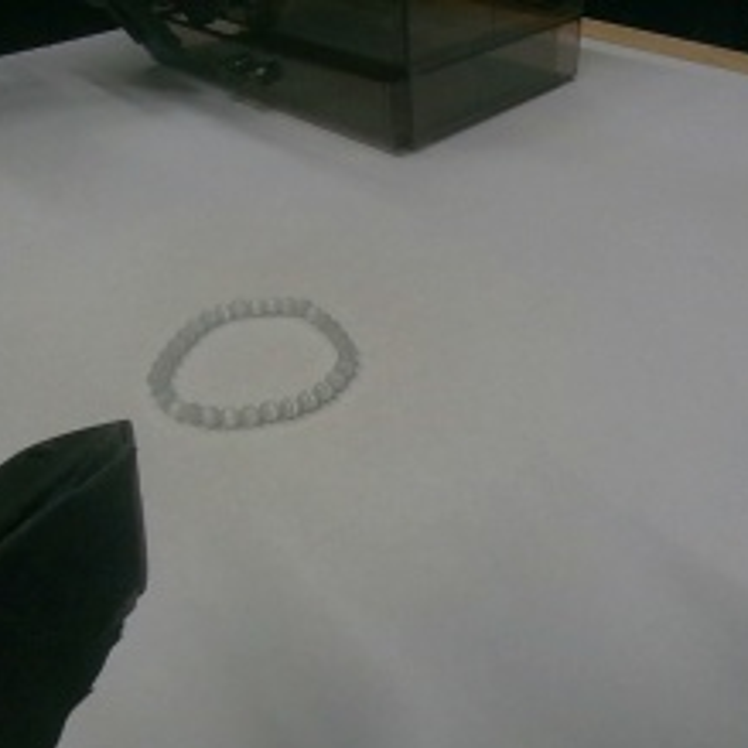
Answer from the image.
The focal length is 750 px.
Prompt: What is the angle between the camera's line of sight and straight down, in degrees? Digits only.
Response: 51

